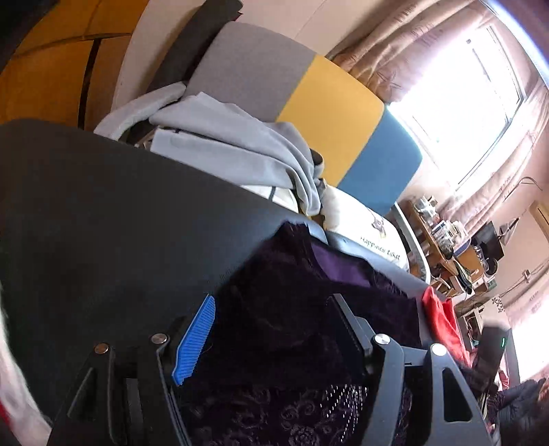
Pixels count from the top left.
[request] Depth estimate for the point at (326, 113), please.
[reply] 0.719 m
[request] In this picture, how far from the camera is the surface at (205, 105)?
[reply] 0.539 m
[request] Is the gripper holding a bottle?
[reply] No, it isn't
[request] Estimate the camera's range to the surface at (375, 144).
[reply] 0.805 m
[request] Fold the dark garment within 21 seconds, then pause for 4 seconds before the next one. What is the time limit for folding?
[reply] 21 seconds
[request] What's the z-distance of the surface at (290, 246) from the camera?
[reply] 0.295 m
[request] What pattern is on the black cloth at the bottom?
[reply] It has a pale, lacy floral pattern.
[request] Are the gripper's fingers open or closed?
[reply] Open
